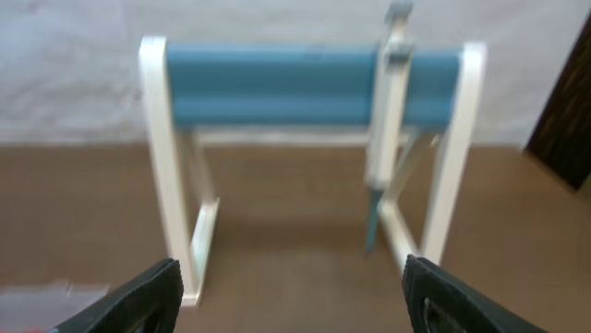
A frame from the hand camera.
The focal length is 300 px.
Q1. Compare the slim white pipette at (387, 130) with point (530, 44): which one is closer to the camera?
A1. The slim white pipette at (387, 130) is nearer the lens.

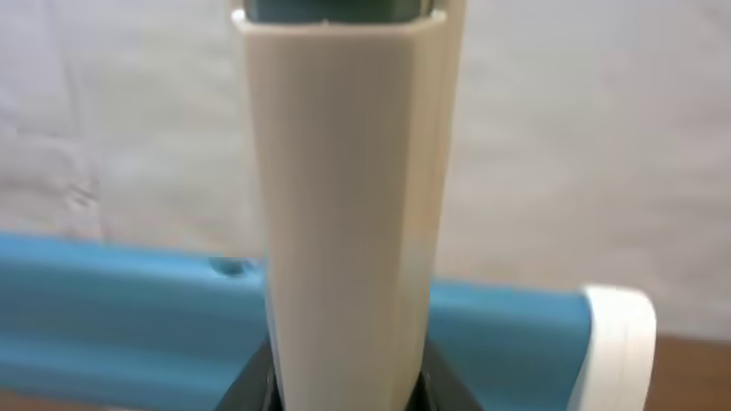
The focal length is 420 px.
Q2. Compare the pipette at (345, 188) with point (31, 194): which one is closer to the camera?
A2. The pipette at (345, 188) is nearer the lens.

